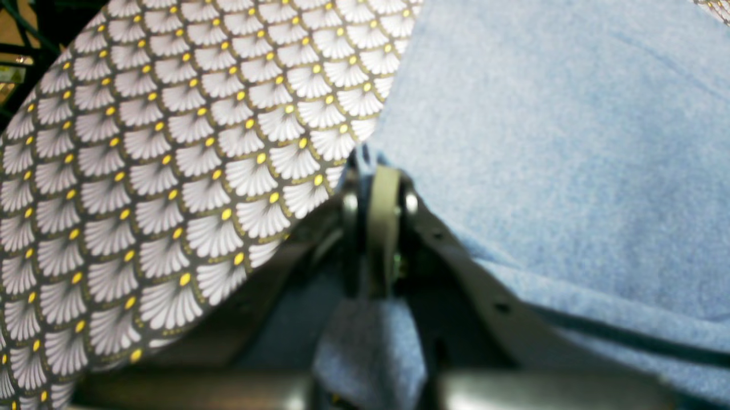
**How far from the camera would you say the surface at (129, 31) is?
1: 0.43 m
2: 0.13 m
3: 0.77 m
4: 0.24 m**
4: 0.24 m

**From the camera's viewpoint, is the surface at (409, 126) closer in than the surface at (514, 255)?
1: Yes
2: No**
2: No

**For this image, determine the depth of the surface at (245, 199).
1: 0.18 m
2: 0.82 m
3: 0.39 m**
1: 0.18 m

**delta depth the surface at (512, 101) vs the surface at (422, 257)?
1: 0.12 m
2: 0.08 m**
1: 0.12 m

